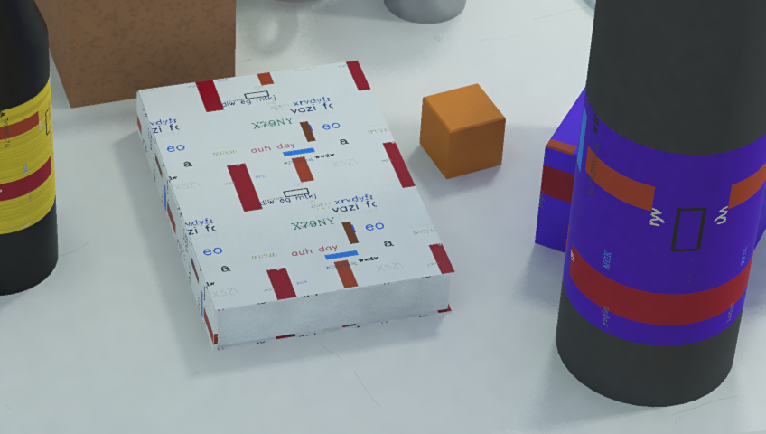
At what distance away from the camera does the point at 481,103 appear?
136.5 cm

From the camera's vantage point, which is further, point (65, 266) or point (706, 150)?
point (65, 266)

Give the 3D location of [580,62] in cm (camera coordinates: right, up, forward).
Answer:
(11.0, 8.6, 145.1)

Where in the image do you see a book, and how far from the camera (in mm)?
(291,204), 1304 mm

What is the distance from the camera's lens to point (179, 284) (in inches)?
50.97

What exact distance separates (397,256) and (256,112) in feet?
0.44

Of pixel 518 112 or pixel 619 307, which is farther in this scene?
pixel 518 112

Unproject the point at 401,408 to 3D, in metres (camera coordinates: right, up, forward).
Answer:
(0.009, -0.091, 1.235)

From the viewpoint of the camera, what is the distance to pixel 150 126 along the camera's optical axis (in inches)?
53.11

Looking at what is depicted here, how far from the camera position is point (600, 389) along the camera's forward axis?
1246 mm

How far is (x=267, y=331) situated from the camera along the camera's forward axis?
1264 millimetres

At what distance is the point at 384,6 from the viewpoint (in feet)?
4.87

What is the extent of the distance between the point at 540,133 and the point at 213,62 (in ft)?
0.59

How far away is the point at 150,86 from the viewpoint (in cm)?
140.5

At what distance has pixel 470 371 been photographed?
125.6cm

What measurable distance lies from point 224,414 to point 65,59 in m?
0.26

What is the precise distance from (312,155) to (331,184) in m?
0.03

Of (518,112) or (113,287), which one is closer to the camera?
(113,287)
